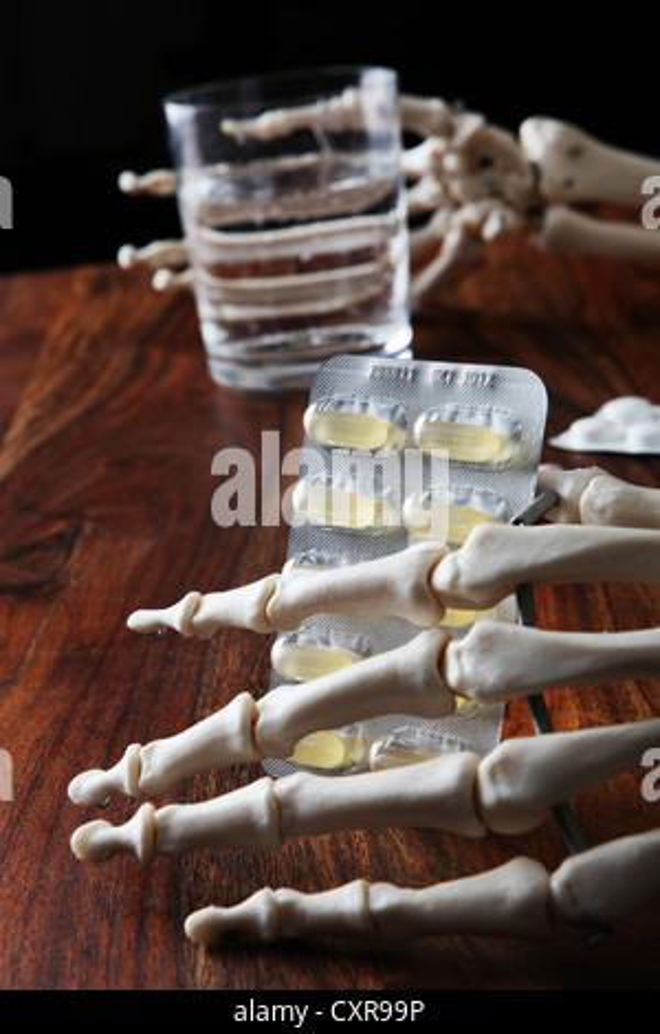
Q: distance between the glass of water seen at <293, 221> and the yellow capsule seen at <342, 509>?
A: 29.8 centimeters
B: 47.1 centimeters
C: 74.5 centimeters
A: 29.8 centimeters
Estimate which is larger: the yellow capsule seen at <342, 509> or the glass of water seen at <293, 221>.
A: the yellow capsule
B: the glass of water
B: the glass of water
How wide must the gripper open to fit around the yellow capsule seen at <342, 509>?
0.8 centimeters
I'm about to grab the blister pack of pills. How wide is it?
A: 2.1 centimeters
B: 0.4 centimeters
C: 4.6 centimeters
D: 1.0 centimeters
C: 4.6 centimeters
